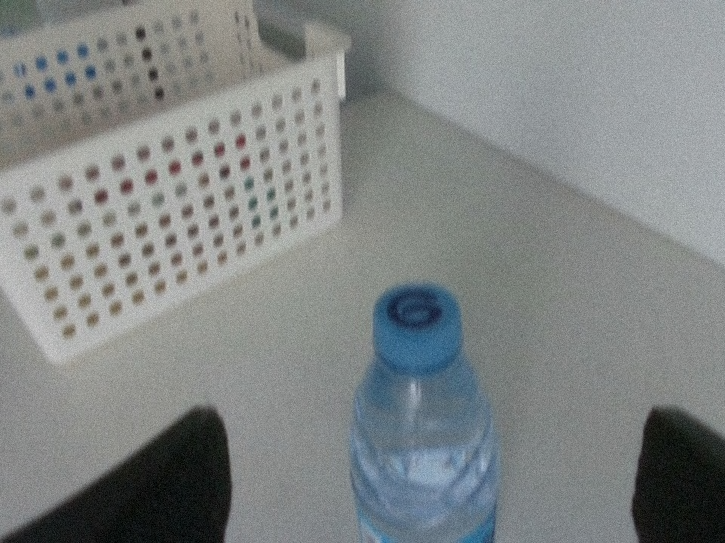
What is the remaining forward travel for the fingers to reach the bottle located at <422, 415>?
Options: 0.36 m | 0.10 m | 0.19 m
0.10 m

